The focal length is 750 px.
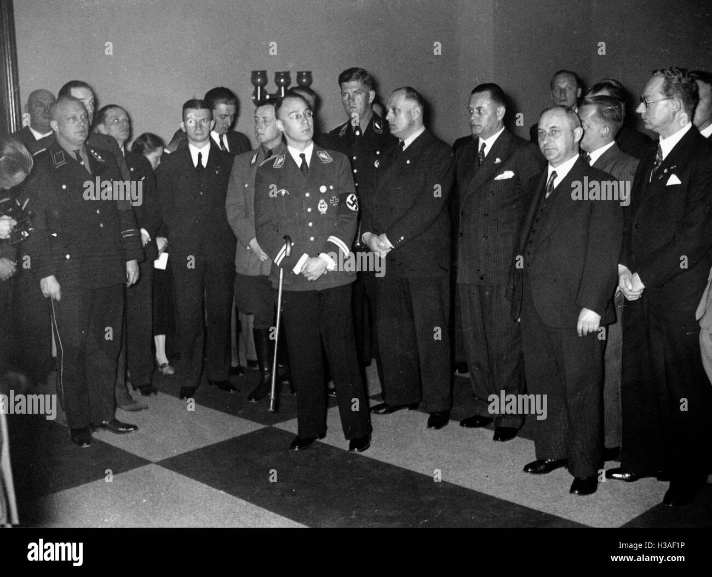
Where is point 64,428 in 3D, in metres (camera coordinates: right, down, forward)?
(-1.54, 0.74, 3.97)

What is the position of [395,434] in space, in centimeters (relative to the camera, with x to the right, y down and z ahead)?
(20, 74, 378)

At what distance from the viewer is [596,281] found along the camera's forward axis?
2.93 metres

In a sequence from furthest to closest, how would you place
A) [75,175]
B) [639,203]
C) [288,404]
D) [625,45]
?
1. [625,45]
2. [288,404]
3. [75,175]
4. [639,203]

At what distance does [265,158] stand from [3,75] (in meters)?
2.15

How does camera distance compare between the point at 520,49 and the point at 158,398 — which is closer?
the point at 158,398

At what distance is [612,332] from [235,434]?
190 centimetres

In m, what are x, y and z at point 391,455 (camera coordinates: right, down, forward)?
(0.17, 0.77, 3.47)

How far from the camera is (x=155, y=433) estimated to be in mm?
3863

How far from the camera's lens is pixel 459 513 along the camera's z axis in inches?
111

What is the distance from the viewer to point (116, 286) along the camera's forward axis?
3.91m

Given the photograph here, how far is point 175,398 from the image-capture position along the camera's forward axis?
4.49 meters

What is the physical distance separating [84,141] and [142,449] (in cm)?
155

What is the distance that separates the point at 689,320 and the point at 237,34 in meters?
4.75

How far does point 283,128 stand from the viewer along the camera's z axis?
3508mm

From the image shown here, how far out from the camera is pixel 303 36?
6.76m

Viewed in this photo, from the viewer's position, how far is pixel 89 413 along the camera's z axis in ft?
12.6

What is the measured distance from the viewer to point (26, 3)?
5.23 meters

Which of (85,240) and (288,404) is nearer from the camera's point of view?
(85,240)

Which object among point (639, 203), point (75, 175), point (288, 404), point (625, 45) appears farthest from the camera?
point (625, 45)

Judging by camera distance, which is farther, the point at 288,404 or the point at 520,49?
the point at 520,49

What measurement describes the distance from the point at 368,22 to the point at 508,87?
5.18 feet

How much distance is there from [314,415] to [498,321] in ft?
3.39
